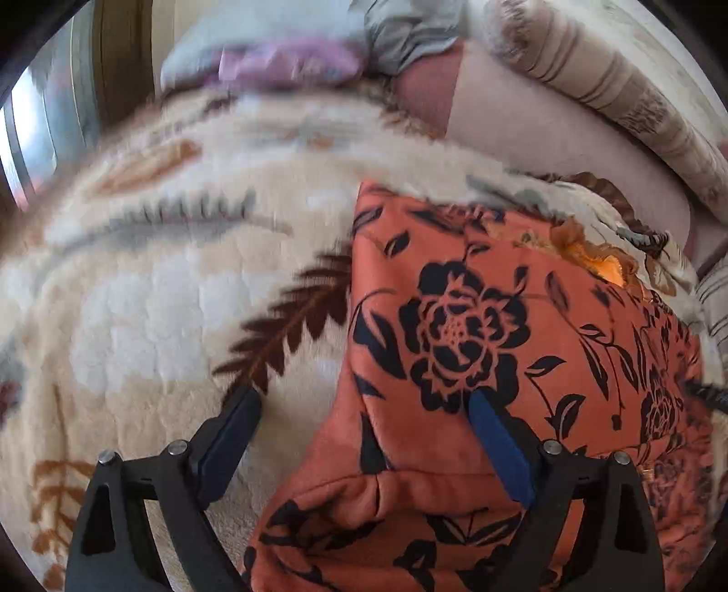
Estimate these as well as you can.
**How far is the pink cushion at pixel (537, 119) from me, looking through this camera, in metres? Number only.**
0.289

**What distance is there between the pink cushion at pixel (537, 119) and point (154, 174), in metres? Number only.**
0.497

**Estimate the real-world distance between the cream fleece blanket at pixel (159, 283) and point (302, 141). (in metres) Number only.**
0.186

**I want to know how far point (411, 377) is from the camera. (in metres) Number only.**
0.110

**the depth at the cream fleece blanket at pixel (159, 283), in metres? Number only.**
0.117

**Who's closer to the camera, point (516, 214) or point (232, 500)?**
point (232, 500)

